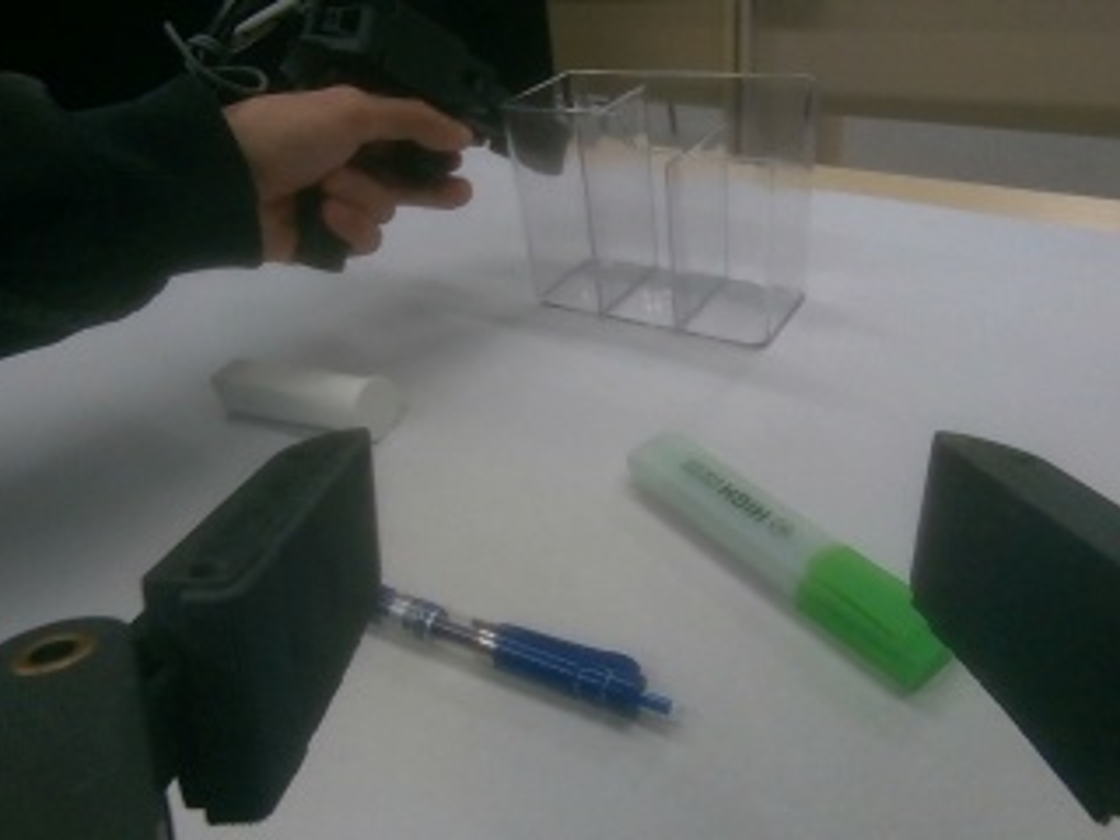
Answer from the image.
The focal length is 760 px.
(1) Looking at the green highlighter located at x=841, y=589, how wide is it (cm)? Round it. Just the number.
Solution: 2
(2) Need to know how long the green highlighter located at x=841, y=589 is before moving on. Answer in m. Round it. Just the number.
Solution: 0.12
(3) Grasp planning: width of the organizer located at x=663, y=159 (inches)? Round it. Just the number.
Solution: 5
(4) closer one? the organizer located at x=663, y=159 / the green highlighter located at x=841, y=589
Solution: green highlighter
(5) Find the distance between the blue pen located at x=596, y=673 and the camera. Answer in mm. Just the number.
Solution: 202
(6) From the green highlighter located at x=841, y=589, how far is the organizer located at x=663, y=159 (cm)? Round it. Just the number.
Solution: 19
